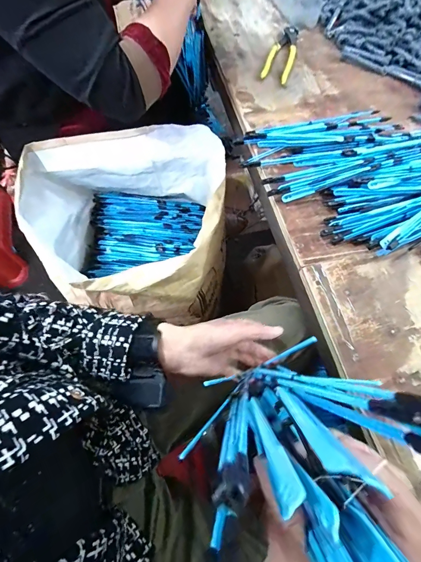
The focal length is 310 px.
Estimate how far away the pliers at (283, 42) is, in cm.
61.2
